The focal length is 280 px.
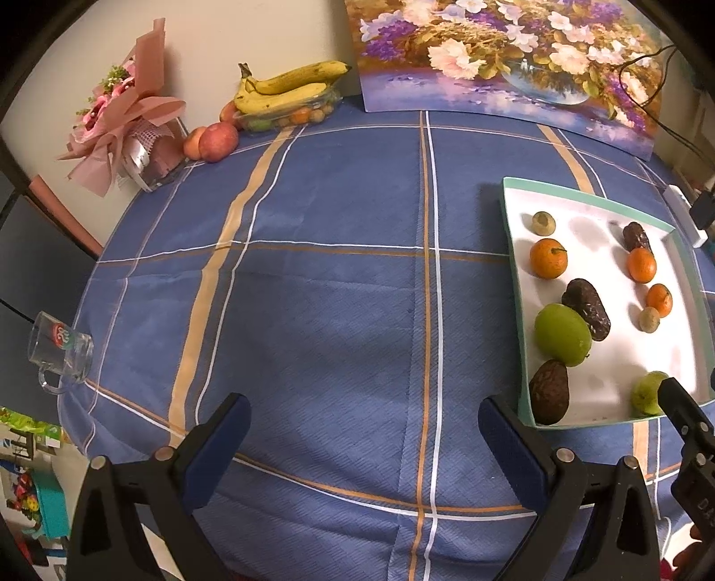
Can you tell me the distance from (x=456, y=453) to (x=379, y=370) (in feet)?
0.273

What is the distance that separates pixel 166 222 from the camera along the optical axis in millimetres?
337

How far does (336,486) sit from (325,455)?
2.4 centimetres

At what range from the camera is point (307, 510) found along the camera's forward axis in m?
0.159

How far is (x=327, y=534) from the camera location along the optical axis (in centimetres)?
14.8

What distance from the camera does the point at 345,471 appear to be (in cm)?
17.0

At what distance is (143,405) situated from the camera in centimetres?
21.6

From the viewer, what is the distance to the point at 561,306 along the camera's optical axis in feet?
0.520

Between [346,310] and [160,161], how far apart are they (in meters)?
0.495

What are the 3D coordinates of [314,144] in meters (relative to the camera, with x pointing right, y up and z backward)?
(-0.068, 0.243, -0.334)

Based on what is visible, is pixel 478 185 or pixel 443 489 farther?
pixel 478 185

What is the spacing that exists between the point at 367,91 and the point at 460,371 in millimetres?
422

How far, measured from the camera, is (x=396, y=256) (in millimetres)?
234

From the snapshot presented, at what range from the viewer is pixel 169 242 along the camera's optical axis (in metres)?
0.310

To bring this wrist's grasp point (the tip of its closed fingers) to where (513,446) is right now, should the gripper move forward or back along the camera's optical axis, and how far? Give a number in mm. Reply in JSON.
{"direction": "back", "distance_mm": 58}

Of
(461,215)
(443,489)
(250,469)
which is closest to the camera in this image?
(443,489)

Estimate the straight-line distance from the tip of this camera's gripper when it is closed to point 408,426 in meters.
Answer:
0.071

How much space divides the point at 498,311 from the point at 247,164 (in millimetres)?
391

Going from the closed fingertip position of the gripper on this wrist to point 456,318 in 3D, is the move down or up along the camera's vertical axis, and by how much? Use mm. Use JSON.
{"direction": "up", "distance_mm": 32}

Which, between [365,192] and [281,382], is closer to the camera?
[281,382]

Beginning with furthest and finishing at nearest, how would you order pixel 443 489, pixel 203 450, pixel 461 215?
pixel 461 215 → pixel 443 489 → pixel 203 450

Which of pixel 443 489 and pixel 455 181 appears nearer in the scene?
pixel 443 489

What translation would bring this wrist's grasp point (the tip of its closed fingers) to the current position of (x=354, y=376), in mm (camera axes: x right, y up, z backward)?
(-5, -11, -68)

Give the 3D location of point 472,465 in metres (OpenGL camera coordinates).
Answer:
(0.076, -0.104, -0.156)

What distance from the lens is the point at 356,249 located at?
0.244 metres

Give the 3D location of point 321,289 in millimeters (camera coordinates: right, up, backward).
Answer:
(-34, 21, -233)

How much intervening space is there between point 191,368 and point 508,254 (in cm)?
31.4
